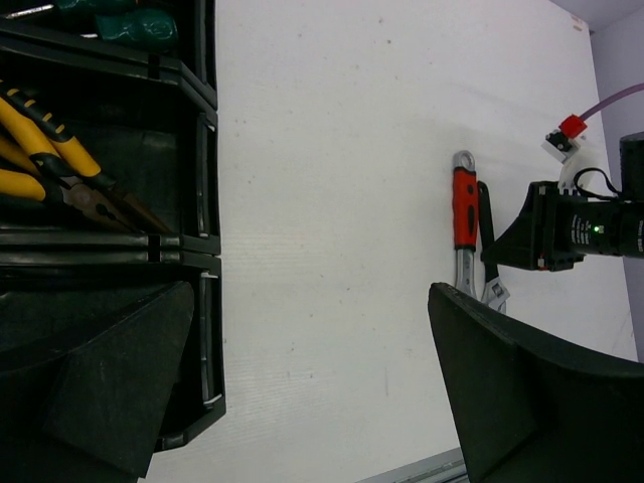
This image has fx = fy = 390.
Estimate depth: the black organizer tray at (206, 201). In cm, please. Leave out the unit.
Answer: 30.3
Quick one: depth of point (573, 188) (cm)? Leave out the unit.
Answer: 41.4
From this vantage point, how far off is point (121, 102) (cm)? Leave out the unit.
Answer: 27.6
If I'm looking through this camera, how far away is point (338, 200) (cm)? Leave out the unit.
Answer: 40.8
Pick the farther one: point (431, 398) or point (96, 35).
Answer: point (431, 398)
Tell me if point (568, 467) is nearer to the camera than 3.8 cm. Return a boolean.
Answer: False
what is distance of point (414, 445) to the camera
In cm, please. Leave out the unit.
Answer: 41.5
